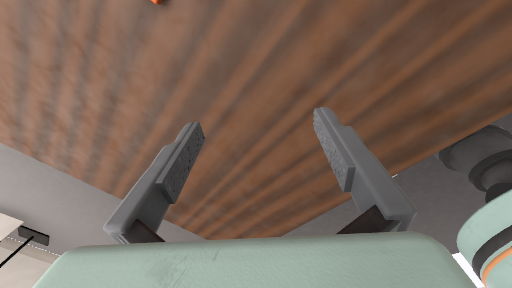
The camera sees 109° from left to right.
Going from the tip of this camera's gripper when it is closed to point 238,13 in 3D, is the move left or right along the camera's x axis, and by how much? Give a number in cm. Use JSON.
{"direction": "left", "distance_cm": 2.1}

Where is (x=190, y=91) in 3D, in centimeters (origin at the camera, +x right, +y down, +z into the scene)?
(-10.1, -8.1, 28.6)

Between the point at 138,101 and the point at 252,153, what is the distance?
0.210m

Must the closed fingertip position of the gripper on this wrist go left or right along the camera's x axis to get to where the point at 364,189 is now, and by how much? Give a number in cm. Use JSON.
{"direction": "right", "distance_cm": 4.1}

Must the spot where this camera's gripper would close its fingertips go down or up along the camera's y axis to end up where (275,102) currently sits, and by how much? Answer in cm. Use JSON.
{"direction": "up", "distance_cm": 4.9}

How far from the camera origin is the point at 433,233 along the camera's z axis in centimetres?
159.2

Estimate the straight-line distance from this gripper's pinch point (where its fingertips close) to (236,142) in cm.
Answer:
20.1

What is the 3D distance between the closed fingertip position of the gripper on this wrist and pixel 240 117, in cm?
17.3

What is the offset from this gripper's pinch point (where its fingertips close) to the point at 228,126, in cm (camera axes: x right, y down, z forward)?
(-4.7, -1.6, 18.1)

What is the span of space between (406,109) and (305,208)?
0.873ft

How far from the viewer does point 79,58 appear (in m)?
0.276

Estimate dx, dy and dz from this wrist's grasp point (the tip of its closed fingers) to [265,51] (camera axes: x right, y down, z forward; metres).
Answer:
(0.012, -0.107, 0.109)

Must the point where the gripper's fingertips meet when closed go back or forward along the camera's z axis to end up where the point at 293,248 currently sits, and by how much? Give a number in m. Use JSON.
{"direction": "back", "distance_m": 0.097}

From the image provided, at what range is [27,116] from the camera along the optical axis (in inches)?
13.79

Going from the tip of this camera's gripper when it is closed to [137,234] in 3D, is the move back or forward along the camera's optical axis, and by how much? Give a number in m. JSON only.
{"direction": "back", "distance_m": 0.068}

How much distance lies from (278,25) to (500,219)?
0.447 metres

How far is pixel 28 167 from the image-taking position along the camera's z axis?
5.509 ft

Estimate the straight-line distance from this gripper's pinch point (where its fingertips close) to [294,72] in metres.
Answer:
0.156

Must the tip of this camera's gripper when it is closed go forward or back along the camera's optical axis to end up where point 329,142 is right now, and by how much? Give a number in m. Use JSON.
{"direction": "back", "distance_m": 0.038}

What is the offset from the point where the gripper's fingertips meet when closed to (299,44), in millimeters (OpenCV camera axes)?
(55, -112, 101)
